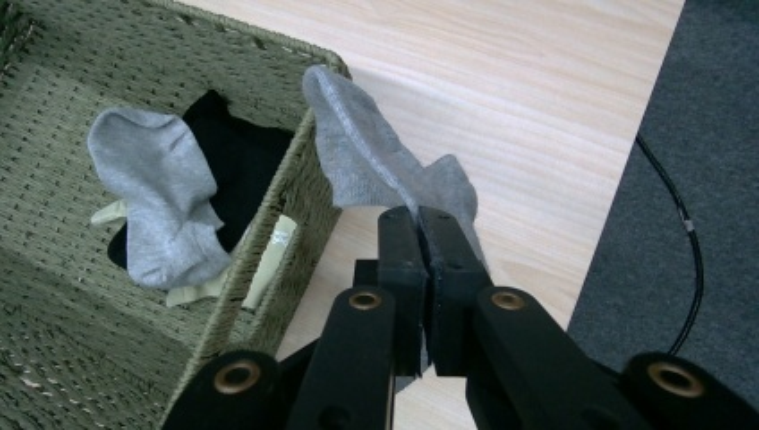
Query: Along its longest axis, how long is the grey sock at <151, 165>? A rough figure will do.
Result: 0.13 m.
